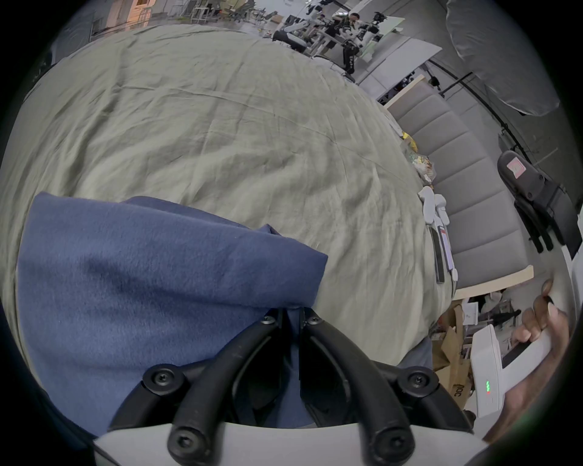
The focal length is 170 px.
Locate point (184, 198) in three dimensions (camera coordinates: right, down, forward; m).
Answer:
(-0.087, -0.028, 0.121)

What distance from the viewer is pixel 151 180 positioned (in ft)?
0.359

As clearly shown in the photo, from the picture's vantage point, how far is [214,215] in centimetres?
13.1

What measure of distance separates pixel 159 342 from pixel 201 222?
0.292 ft

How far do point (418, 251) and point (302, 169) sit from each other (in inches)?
12.08

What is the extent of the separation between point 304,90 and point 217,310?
1.416ft

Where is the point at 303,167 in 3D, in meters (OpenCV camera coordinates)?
(0.015, -0.082, 0.203)

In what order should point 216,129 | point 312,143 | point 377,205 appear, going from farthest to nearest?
point 377,205 → point 312,143 → point 216,129

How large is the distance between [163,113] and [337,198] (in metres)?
0.240

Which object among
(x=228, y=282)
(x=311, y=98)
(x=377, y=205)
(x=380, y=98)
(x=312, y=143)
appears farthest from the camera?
(x=380, y=98)

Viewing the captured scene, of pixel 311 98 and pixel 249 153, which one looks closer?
pixel 249 153

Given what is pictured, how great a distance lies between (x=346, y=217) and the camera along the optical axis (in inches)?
8.37

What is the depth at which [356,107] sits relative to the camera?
44.9 centimetres

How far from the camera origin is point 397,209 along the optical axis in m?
0.313

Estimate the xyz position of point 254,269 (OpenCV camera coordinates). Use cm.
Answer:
(-2.4, 2.3, 10.7)

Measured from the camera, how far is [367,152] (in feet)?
1.085

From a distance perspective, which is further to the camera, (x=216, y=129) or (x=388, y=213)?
(x=388, y=213)

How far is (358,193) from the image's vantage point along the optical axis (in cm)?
24.9

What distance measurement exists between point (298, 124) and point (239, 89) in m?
0.113

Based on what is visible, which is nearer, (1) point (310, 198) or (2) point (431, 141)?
(1) point (310, 198)

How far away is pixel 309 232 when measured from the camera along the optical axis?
0.175 m

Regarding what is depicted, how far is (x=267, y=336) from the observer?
0.075m

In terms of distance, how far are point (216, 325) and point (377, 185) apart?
33.0cm
